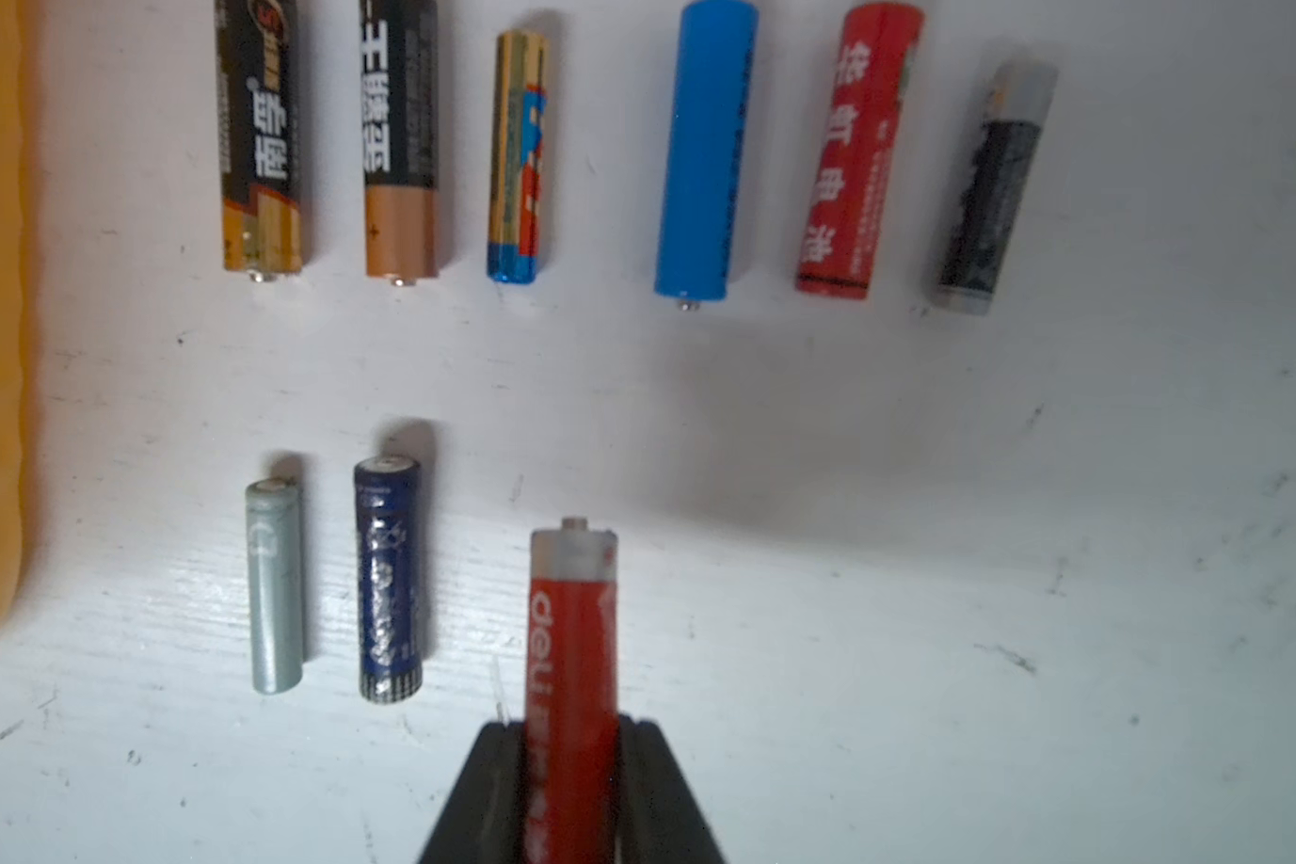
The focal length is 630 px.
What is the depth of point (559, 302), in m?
0.129
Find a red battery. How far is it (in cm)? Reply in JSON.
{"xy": [882, 30], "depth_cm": 10.7}
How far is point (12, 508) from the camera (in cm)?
13.2
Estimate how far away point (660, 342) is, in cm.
12.9
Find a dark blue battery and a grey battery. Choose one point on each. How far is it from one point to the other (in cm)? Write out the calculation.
Dark blue battery: pixel (719, 23), depth ≈ 10.8 cm
Grey battery: pixel (1020, 97), depth ≈ 11.2 cm
Offset in the image plane ≈ 5.5 cm
Depth offset = 11.2 - 10.8 = 0.4 cm
Distance = sqrt(offset in the image plane^2 + depth offset^2) = sqrt(5.5^2 + 0.4^2) = 5.5 cm
